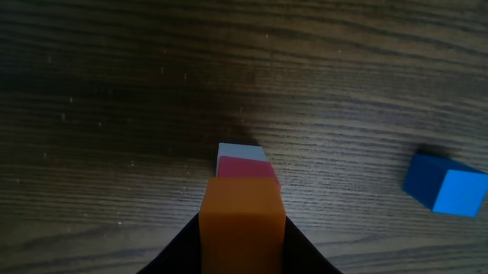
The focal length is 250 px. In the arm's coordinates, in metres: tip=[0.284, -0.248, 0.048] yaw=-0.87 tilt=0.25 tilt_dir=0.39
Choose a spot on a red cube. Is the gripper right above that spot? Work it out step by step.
Red cube: pixel (245, 169)
Going straight down, the gripper lands at: (239, 228)
Gap right in the picture ≈ 0.003 m
Gap up in the picture ≈ 0.017 m
Picture right, in the arm's axes = (cos(yaw), sin(yaw)) = (cos(-0.87), sin(-0.87)) = (0.645, -0.764)
Picture up, in the arm's axes = (-sin(yaw), cos(yaw)) = (0.764, 0.645)
Move = gap right × picture right + gap up × picture up = 0.003 × (0.645, -0.764) + 0.017 × (0.764, 0.645) = (0.015, 0.009) m
New position = tip + move = (0.284, -0.248) + (0.015, 0.009) = (0.299, -0.239) m
Distance to move = √(0.015² + 0.009²) = 0.017 m
Lined up (within 0.02 m)? 0.017 < 0.02, so yes
